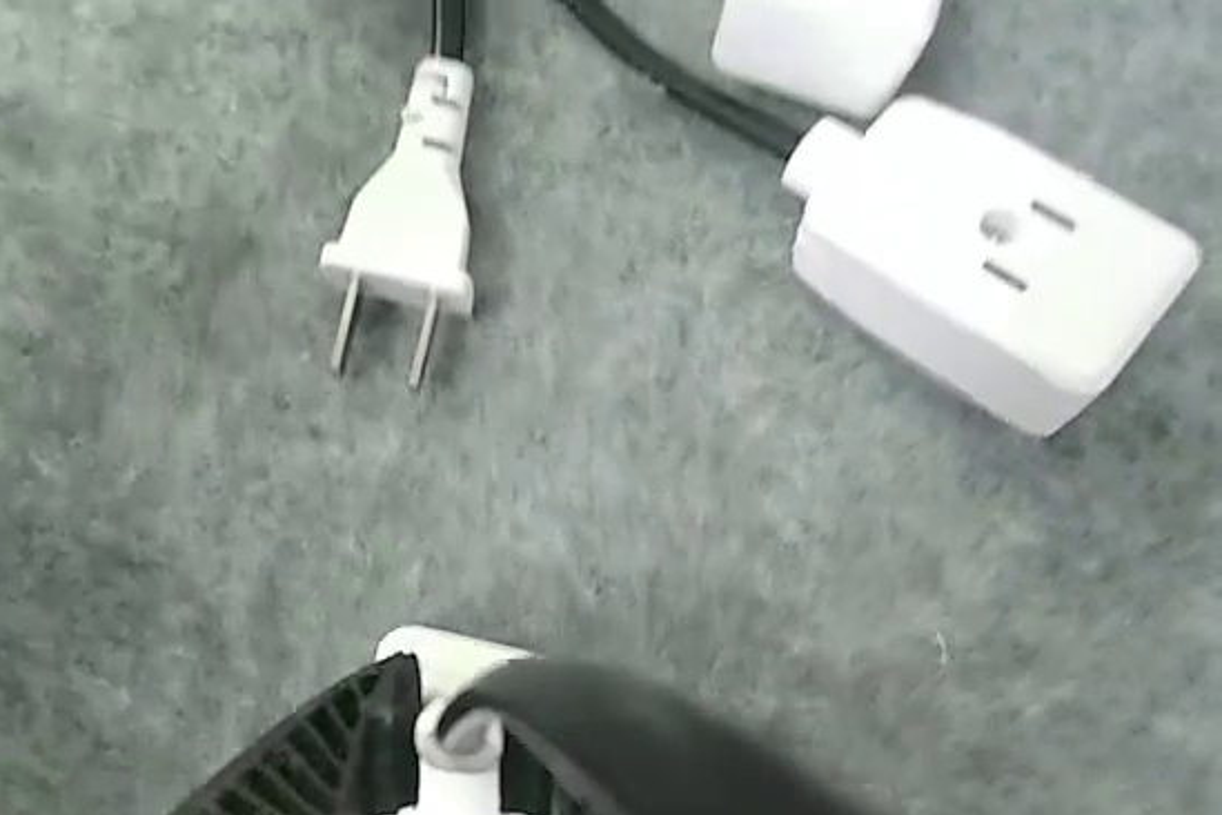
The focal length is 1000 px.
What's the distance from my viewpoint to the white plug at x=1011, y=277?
about 142 mm
